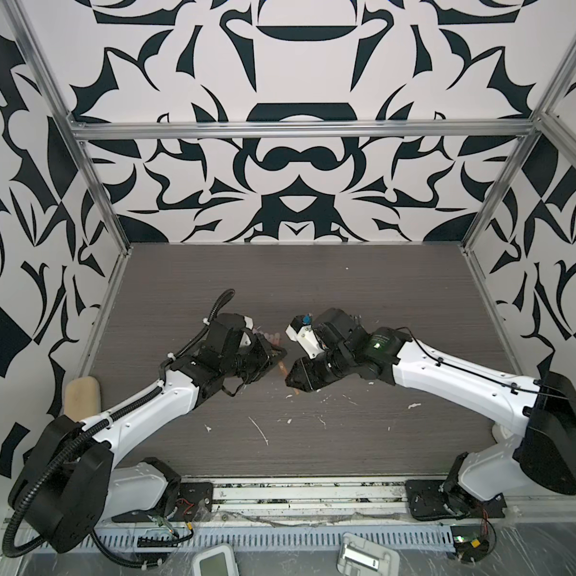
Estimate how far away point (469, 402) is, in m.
0.50
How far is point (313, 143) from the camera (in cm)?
100.0
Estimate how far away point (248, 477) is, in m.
0.79
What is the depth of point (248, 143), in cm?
100.1
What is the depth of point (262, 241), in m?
1.25
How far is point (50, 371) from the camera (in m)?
0.90
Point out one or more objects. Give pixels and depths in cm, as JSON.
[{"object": "silver metal bracket", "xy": [358, 556], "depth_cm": 68.0}, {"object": "small electronics board", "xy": [470, 543], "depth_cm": 71.2}, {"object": "white handheld device", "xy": [219, 560], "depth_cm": 65.3}]
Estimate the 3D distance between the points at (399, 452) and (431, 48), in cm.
91.7
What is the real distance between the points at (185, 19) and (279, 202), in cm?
52.6
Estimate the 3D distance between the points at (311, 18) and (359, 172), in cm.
41.9
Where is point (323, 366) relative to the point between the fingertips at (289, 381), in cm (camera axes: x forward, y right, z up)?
-10.1, 6.0, 5.7
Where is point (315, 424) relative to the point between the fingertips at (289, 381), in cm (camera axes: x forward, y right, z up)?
8.7, 6.2, -12.4
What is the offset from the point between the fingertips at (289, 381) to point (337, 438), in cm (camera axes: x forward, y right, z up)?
6.6, 11.1, -14.8
